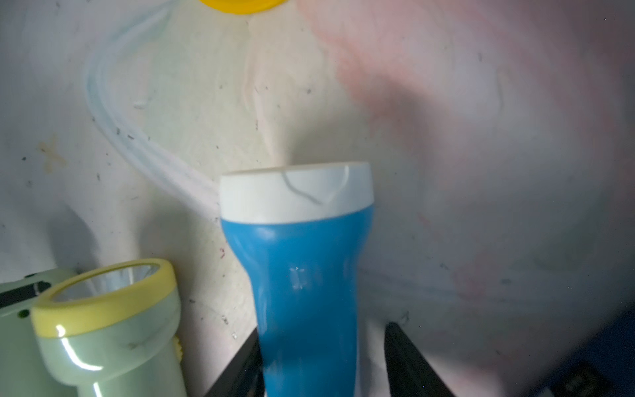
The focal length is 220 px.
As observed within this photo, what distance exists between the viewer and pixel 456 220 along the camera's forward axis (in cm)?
8.7

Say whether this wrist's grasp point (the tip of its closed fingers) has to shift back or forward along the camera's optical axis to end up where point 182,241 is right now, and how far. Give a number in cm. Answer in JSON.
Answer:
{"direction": "forward", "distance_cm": 2.4}

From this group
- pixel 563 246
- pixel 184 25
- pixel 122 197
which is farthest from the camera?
pixel 122 197

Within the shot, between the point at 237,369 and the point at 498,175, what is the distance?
109mm

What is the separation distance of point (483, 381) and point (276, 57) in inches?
5.99

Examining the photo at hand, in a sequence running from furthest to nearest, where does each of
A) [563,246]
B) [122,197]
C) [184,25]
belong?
[122,197]
[184,25]
[563,246]

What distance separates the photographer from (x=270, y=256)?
0.06m

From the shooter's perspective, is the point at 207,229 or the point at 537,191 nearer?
the point at 537,191

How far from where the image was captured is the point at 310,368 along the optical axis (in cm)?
7.1

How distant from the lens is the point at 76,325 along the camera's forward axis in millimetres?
81

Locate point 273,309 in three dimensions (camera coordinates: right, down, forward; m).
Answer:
(-0.014, 0.030, 0.068)

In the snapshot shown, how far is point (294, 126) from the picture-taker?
98mm

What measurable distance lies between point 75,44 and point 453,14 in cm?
18.8

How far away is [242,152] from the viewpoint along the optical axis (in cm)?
10.5

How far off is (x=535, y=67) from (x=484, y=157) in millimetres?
31

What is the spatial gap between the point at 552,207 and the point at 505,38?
0.188ft

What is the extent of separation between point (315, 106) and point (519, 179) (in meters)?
0.08

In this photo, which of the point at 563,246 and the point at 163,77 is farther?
the point at 163,77

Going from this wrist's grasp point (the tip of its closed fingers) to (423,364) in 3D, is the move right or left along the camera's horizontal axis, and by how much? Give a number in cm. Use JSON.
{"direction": "right", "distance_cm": 3.1}

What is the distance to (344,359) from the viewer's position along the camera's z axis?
0.245ft

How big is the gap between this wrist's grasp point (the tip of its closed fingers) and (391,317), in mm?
31

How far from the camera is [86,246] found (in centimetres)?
13.8

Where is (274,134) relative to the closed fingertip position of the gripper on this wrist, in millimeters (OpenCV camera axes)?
(-21, -81, 5)

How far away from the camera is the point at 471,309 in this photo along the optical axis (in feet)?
0.29

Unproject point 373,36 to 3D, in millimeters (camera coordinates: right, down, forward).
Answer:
(21, -61, 87)

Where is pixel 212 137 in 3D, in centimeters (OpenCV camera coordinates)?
(-5.2, -3.1, 10.8)
